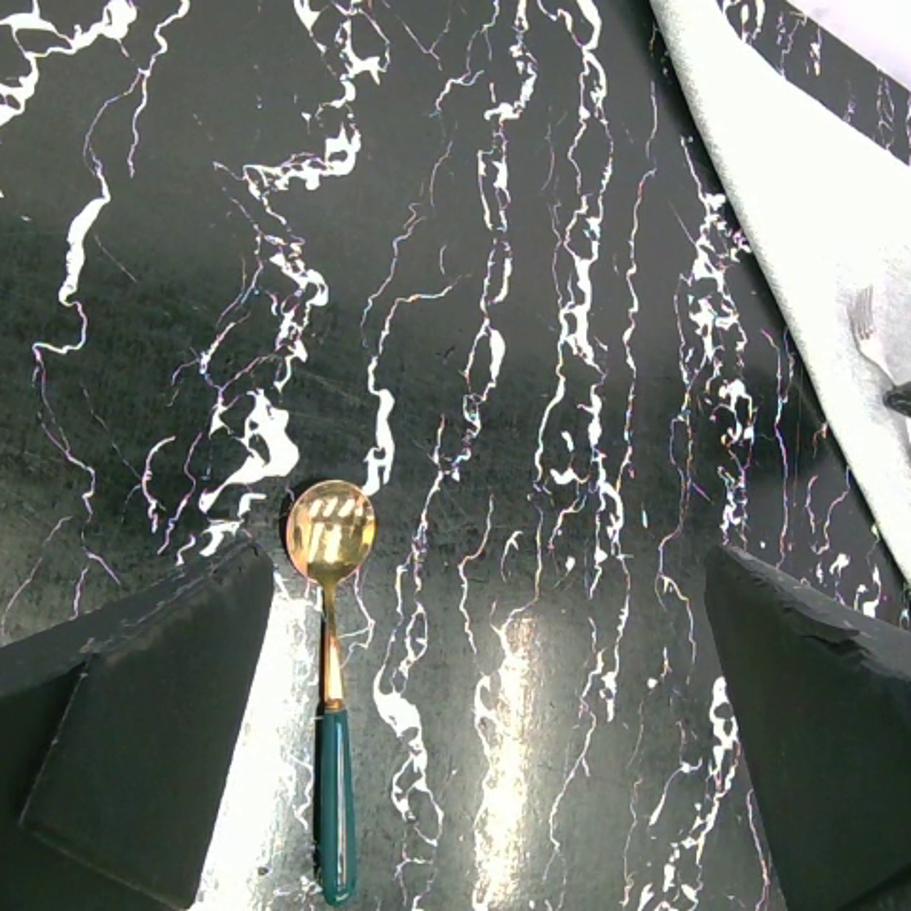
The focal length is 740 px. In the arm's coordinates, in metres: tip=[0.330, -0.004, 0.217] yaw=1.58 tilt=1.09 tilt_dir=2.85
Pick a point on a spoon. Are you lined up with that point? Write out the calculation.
Spoon: at (331, 629)
Going straight down, the gripper lands at: (261, 562)
Gap right in the picture ≈ 0.033 m
Gap up in the picture ≈ -0.029 m
Picture right, in the arm's axes = (cos(yaw), sin(yaw)) = (cos(1.58), sin(1.58)) = (-0.009, 1.000)
Picture up, in the arm's axes = (-sin(yaw), cos(yaw)) = (-1.000, -0.009)
Move = gap right × picture right + gap up × picture up = 0.033 × (-0.009, 1.000) + (-0.029) × (-1.000, -0.009) = (0.029, 0.033) m
Target = tip + move = (0.330, -0.004) + (0.029, 0.033) = (0.359, 0.029) m
Length of the move = √(0.029² + 0.033²) = 0.044 m
Lined up (within 0.02 m)? 0.044 ≥ 0.02, so no
